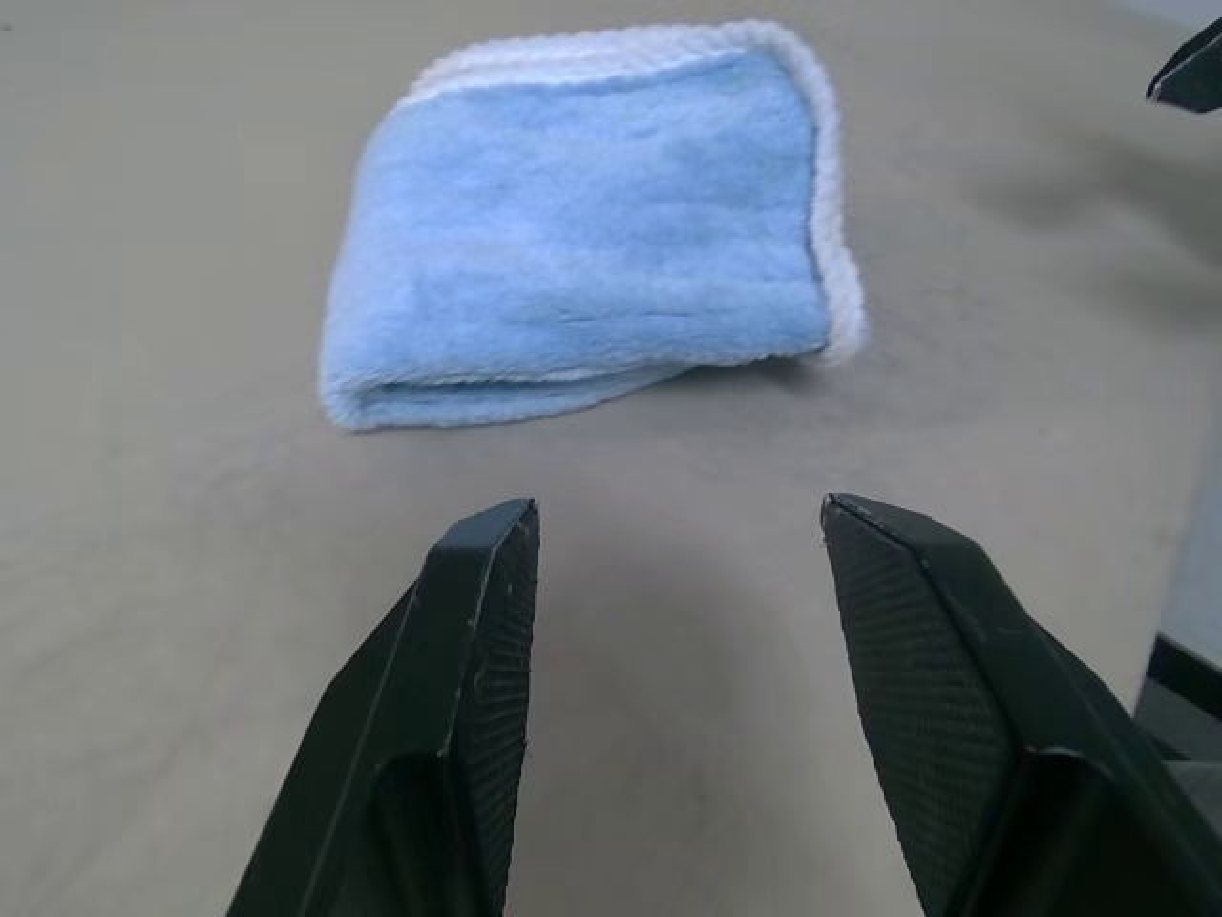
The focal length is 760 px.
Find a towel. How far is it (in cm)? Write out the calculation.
Position in the image: (596, 214)
Endpoints: (340, 252), (840, 186)
Span in the image = √((840 - 340)² + (252 - 186)²) = 504 px
Actual span ≈ 13.7 cm
Distance from the camera = focal length · actual span / span in the image = 760 · 13.7 / 504 = 20.7 cm
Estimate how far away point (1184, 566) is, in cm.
19.4
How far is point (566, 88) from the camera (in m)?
0.222
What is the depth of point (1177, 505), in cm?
20.8
